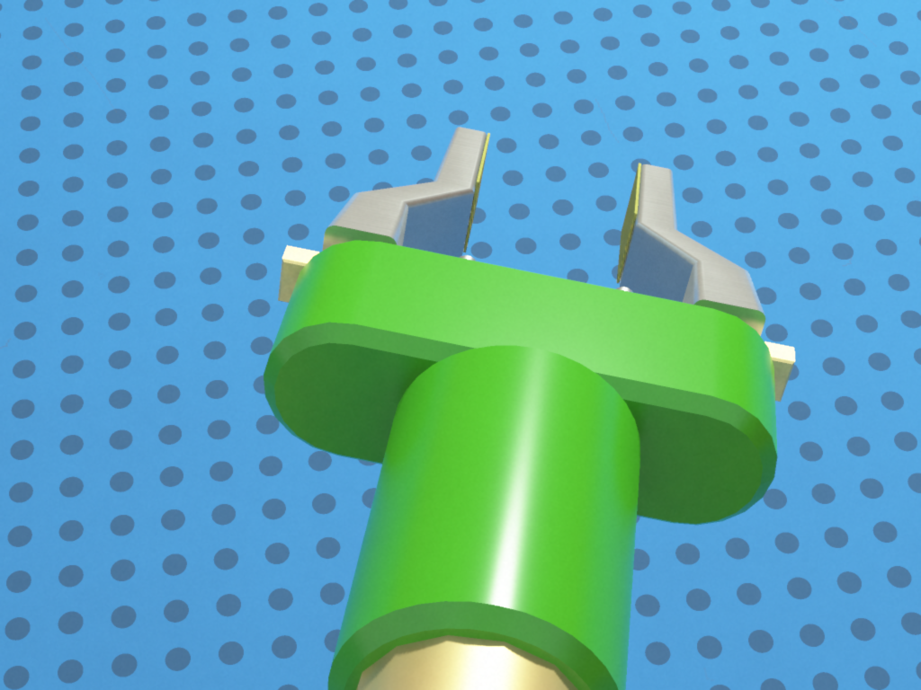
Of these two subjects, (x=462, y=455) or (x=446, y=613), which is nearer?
(x=446, y=613)

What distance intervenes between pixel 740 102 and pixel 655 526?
0.801ft

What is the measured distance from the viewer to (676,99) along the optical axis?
81.7cm

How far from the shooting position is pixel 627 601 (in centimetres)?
28.6

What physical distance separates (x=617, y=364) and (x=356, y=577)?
0.240ft

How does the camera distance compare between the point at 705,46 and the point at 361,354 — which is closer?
the point at 361,354

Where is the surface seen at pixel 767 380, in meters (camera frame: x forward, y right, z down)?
(0.340, 0.063, 0.007)

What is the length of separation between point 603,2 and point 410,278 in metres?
0.550

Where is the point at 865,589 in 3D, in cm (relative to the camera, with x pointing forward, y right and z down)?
(66.5, 16.3, 9.9)

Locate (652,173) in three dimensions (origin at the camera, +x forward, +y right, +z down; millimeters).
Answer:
(400, 46, -41)

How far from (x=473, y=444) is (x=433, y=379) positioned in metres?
0.027

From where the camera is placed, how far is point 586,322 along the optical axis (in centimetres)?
33.5

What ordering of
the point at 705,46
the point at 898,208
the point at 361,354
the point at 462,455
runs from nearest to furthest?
the point at 462,455 → the point at 361,354 → the point at 898,208 → the point at 705,46

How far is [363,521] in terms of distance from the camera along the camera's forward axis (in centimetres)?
68.0

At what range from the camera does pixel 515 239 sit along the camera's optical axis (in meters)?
0.766

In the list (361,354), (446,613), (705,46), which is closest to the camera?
(446,613)

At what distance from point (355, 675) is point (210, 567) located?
40.9cm

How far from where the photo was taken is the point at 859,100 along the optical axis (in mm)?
818

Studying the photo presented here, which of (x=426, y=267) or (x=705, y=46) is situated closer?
(x=426, y=267)

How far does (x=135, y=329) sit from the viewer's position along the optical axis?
0.734 metres

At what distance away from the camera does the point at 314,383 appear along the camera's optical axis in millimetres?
330

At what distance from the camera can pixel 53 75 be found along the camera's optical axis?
822mm
